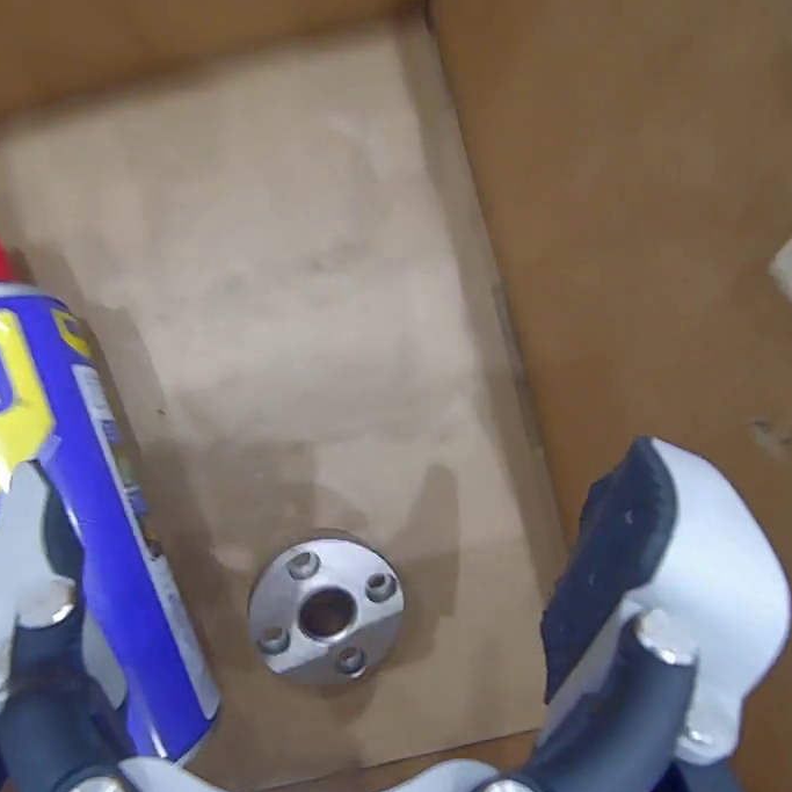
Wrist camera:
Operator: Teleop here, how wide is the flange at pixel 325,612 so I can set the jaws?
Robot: 6.0 centimetres
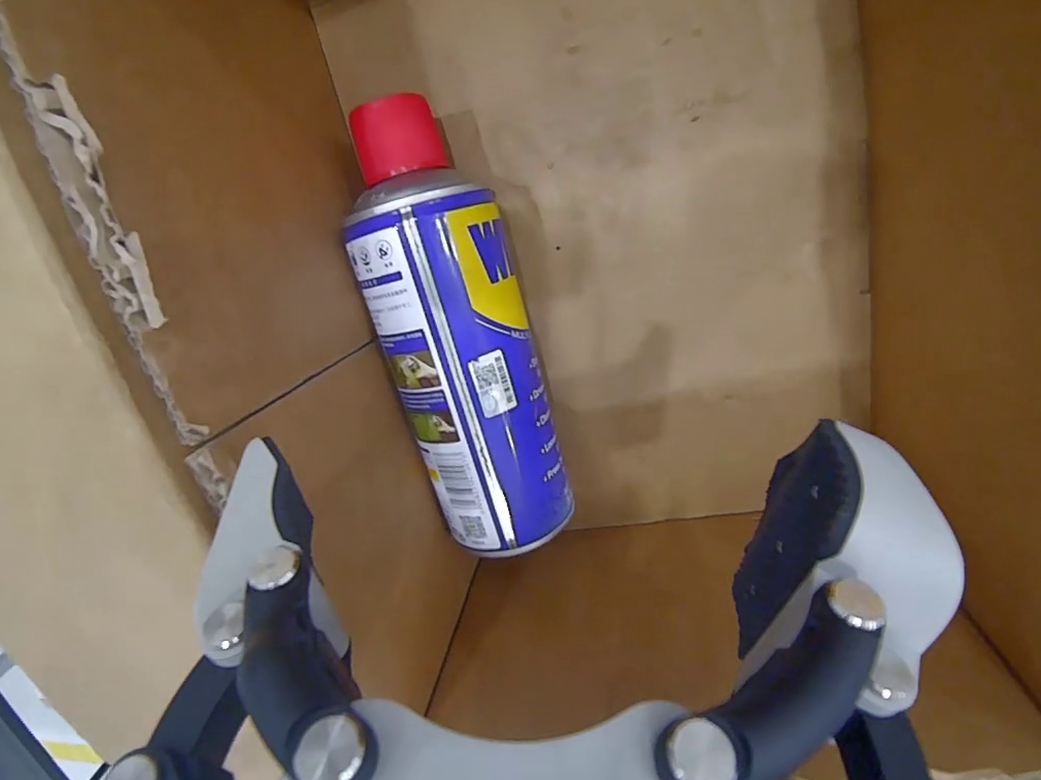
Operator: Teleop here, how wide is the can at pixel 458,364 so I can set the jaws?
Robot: 6.3 centimetres
